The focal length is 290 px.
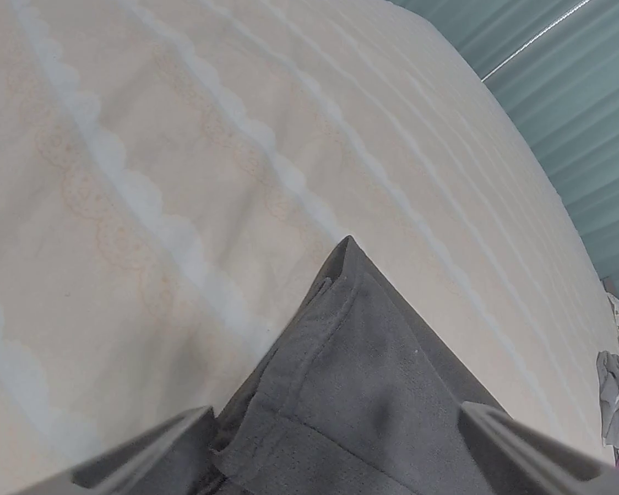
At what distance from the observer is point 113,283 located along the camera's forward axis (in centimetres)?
9.6

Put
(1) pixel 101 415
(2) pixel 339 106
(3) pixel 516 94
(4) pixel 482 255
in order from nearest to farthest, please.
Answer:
(1) pixel 101 415 < (2) pixel 339 106 < (4) pixel 482 255 < (3) pixel 516 94

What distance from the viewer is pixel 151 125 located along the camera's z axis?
0.131 meters

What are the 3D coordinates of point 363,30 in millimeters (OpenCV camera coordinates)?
(73, -326, 366)

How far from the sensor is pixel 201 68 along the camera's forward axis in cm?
16.4

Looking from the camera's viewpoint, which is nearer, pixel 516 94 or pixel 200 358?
pixel 200 358

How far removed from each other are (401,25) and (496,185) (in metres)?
0.478

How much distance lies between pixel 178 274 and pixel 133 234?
2.5cm

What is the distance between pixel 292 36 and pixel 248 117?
0.481 feet

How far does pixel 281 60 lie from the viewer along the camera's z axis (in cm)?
21.2

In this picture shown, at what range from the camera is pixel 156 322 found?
3.90 inches

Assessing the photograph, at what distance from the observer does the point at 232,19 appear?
0.209 metres

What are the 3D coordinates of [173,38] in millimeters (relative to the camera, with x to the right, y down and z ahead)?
(-94, -143, 163)

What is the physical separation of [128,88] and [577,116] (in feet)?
5.551

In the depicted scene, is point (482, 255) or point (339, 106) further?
point (482, 255)

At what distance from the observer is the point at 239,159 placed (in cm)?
15.0

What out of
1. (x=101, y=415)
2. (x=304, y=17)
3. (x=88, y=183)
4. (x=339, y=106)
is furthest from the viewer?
(x=304, y=17)

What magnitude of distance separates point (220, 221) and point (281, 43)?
19.5 centimetres

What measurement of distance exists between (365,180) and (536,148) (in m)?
1.530

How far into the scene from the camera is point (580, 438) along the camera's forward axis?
0.259m

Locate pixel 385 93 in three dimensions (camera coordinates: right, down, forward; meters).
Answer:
(0.080, -0.169, 0.286)

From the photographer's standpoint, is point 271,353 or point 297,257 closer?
point 271,353

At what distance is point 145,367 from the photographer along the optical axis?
0.090 metres
